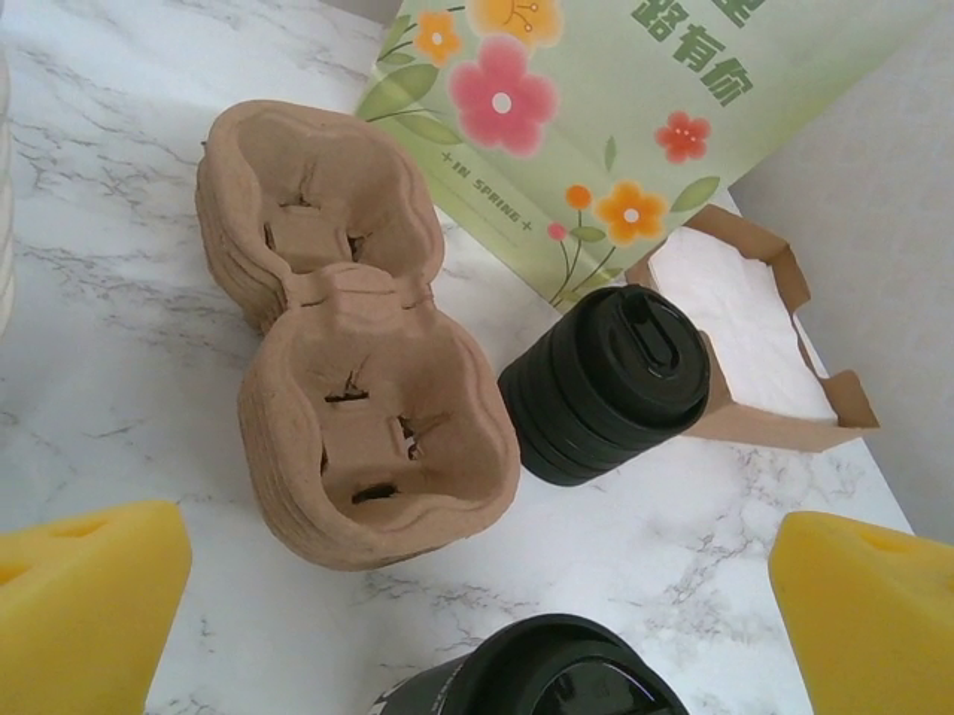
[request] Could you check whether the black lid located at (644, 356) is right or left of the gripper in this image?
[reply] Right
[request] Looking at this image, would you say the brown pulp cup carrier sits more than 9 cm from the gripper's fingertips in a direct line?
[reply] Yes
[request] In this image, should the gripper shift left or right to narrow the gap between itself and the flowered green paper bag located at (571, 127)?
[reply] Right
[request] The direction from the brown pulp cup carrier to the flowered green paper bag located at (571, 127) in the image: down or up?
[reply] Up
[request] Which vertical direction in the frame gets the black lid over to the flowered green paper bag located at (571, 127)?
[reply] Up
